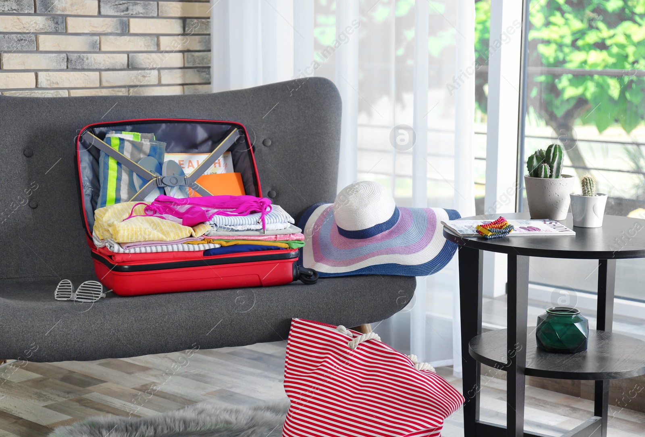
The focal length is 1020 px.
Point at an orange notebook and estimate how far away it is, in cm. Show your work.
Pixel: (221, 184)
Edge pixels: (188, 189), (243, 183)
Apparent size = sqrt((243 - 188)**2 + (189 - 183)**2) = 55 px
Physical size ~ 16.3 cm
Distance = focal length * physical size / apparent size = 1020 * 16.3 / 55 = 302.3 cm
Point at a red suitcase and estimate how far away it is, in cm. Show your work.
Pixel: (180, 261)
Edge pixels: (84, 128), (275, 285)
Apparent size = sqrt((275 - 84)**2 + (285 - 128)**2) = 247 px
Physical size ~ 64.5 cm
Distance = focal length * physical size / apparent size = 1020 * 64.5 / 247 = 266.4 cm
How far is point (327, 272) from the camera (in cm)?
276.3
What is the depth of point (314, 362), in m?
2.544
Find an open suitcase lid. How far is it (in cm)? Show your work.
Pixel: (174, 144)
Edge pixels: (76, 164), (250, 144)
Apparent size = sqrt((250 - 76)**2 + (164 - 144)**2) = 175 px
Physical size ~ 51.7 cm
Distance = focal length * physical size / apparent size = 1020 * 51.7 / 175 = 301.3 cm
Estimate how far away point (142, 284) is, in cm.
257.1
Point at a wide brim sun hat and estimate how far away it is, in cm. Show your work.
Pixel: (374, 235)
Edge pixels: (298, 225), (455, 244)
Apparent size = sqrt((455 - 298)**2 + (244 - 225)**2) = 158 px
Physical size ~ 43.2 cm
Distance = focal length * physical size / apparent size = 1020 * 43.2 / 158 = 278.9 cm
